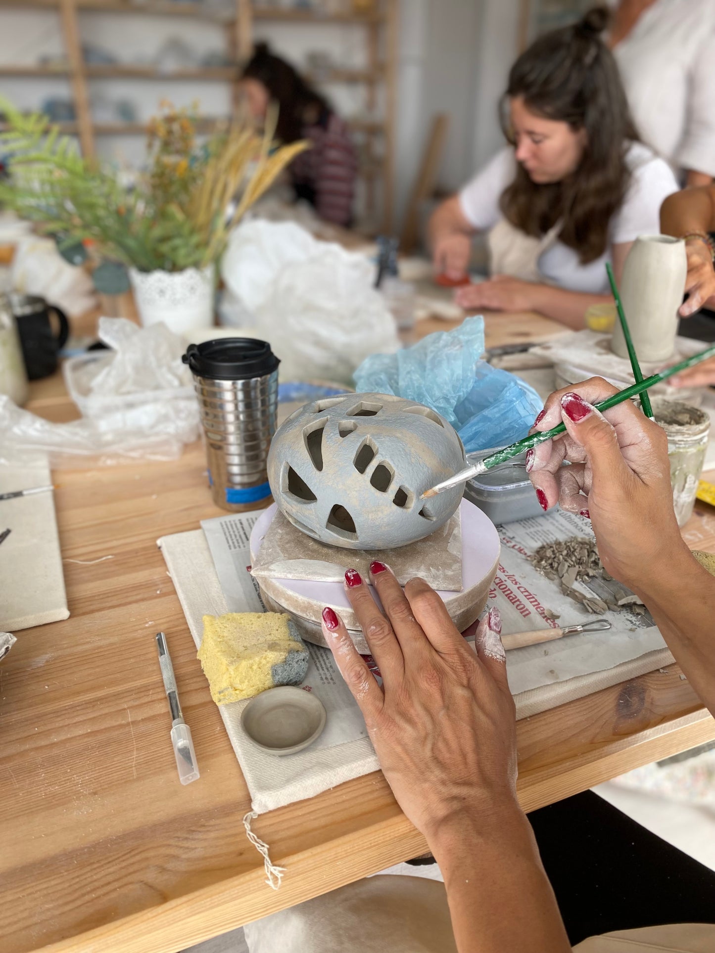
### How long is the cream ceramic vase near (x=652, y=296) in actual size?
Approximately 153mm.

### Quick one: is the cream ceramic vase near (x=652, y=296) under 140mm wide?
Yes.

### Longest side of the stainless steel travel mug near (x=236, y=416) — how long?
Approximately 169mm.

